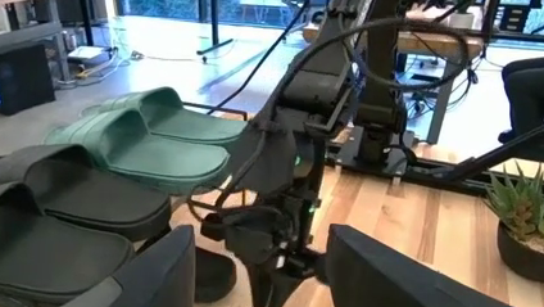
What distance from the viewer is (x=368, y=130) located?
31.70 inches

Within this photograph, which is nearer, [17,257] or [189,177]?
[17,257]

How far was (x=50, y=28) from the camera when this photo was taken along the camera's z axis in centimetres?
345.7

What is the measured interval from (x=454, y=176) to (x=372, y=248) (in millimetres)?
758

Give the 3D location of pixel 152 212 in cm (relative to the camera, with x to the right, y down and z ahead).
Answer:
(-11.5, 5.7, 38.6)

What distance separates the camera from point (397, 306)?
0.072 m

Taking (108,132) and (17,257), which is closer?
(17,257)

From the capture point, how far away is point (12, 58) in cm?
306.7

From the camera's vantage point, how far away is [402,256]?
0.285 ft

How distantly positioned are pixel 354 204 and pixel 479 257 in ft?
0.654

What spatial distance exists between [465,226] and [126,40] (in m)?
4.902

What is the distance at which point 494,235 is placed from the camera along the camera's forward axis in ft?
2.224

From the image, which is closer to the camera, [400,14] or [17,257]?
[17,257]

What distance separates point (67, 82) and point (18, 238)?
12.550 ft

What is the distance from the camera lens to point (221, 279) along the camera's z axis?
0.526 meters

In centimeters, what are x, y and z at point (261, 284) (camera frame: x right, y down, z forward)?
(-1.2, 14.0, 44.0)

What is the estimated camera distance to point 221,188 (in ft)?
1.641

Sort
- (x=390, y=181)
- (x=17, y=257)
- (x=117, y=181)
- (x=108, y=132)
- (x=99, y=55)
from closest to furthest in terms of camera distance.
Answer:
(x=17, y=257) < (x=117, y=181) < (x=108, y=132) < (x=390, y=181) < (x=99, y=55)

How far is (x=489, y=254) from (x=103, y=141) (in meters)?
0.562

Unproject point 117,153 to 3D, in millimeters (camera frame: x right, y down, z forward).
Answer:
(-187, 0, 485)

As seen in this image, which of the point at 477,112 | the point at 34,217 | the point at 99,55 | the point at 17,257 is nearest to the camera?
the point at 17,257

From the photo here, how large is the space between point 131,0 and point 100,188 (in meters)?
5.556

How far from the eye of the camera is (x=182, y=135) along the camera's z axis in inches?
21.26
